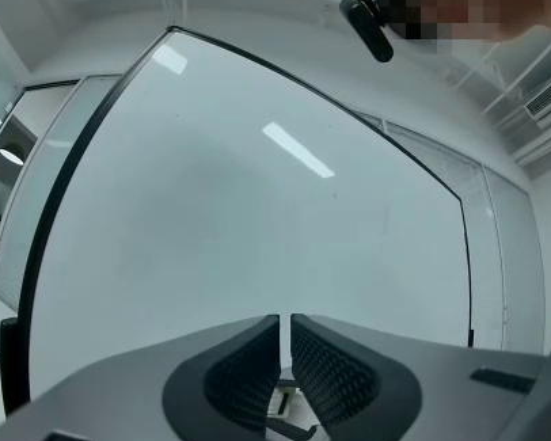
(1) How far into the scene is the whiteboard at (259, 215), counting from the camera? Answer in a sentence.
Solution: It's about 29.8 centimeters away.
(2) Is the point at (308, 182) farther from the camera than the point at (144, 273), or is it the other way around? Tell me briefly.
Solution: the point at (308, 182)
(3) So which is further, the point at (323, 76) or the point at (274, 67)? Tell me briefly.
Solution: Looks like the point at (323, 76).
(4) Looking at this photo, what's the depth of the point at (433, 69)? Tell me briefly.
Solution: Somewhere near 150.9 centimeters.
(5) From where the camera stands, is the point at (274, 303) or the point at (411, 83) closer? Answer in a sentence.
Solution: That would be the point at (274, 303).
